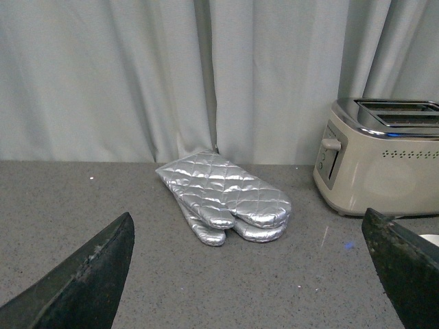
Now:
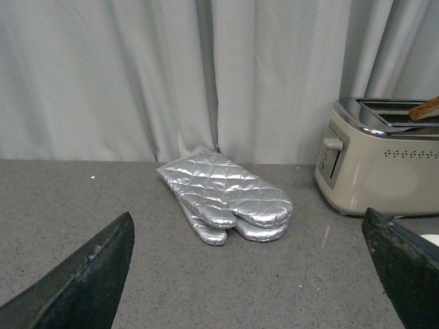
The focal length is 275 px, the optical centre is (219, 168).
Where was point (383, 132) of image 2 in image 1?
[381, 133]
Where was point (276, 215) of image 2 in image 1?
[274, 216]
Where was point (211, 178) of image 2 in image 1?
[210, 179]
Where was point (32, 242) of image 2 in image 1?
[31, 243]
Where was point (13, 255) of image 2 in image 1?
[11, 256]
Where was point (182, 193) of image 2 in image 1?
[180, 194]
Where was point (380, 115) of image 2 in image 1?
[378, 115]
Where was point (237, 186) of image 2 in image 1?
[236, 186]
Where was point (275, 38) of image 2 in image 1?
[273, 38]
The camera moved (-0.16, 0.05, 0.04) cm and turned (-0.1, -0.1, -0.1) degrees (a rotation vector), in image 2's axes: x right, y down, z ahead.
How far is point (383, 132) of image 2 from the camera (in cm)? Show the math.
In image 1: (381, 133)
Lens distortion: small
With the camera's turn undone = (381, 133) rotated by (0.1, 0.1, 0.1) degrees = (382, 133)
Parallax in x = 382 - 383 = -1 px, too small to triangulate
Estimated depth ≈ 42.1 cm
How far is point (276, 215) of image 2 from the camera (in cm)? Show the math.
In image 1: (274, 216)
Lens distortion: small
With the camera's turn undone = (274, 216) rotated by (0.1, 0.1, 0.1) degrees = (274, 216)
Parallax in x = 274 - 276 = -2 px, too small to triangulate
Estimated depth ≈ 45.6 cm
